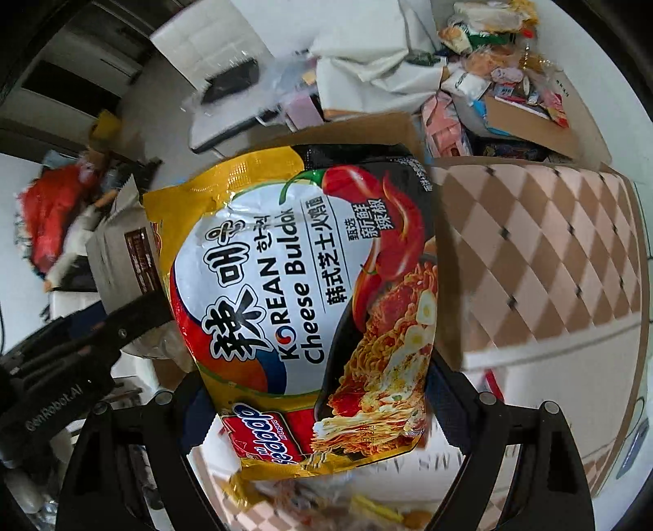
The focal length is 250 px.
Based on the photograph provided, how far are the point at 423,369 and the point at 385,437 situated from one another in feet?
0.140

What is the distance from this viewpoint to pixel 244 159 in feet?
0.271

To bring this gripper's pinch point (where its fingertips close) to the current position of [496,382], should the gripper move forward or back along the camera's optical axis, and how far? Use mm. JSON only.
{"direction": "forward", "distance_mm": 99}

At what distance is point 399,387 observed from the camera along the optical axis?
0.295 feet

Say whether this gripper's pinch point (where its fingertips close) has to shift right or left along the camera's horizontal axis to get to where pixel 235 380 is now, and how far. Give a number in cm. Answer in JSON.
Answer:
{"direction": "left", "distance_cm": 3.2}

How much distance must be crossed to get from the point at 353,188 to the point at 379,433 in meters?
0.106

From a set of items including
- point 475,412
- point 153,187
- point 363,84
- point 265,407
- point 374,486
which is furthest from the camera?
point 153,187

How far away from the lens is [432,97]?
53.7 centimetres

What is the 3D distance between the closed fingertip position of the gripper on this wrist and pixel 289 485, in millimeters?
342

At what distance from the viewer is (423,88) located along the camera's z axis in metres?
0.511

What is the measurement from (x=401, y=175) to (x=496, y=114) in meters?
0.674

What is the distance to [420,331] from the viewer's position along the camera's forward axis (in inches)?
3.43

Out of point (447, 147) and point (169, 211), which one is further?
point (447, 147)

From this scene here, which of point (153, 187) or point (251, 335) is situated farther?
point (153, 187)

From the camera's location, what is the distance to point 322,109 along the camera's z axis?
1.831 ft

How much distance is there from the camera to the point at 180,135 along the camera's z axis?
4.549ft

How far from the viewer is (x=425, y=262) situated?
3.34 inches

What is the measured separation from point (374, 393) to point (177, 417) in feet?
0.237

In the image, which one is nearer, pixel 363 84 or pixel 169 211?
pixel 169 211

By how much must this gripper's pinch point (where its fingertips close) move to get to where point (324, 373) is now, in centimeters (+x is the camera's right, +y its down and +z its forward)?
(-0.1, -0.3, -4.6)

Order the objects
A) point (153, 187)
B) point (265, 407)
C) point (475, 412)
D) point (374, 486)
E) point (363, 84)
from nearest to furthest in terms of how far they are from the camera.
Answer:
point (475, 412), point (265, 407), point (374, 486), point (363, 84), point (153, 187)

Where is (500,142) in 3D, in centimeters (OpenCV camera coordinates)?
(47.3, -35.8, 47.6)

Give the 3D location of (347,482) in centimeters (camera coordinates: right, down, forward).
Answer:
(3.6, 29.5, 27.2)

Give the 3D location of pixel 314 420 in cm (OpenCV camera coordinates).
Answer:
(-0.3, 5.6, 8.8)

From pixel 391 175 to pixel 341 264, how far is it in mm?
39

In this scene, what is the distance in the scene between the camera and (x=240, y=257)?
3.00 inches

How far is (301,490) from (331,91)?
0.859 m
